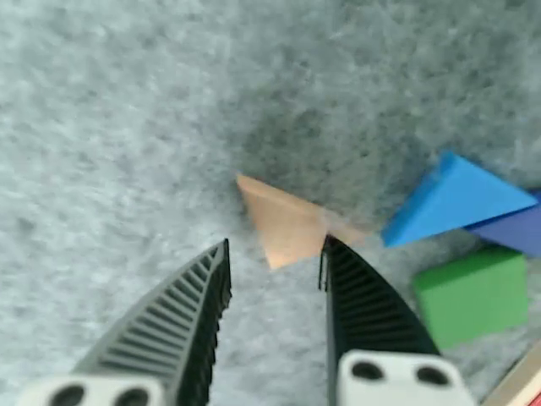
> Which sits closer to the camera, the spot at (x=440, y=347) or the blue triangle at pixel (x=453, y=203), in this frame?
The nearer one is the blue triangle at pixel (x=453, y=203).
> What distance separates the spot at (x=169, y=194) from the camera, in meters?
About 0.116 m from the camera.
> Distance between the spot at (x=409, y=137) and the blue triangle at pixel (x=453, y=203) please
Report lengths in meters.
I get 0.023 m.
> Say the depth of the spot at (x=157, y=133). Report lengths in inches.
That's 4.2 in.
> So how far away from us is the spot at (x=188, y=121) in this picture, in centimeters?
About 10.5 cm from the camera.
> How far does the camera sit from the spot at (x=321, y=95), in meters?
Maybe 0.104 m.
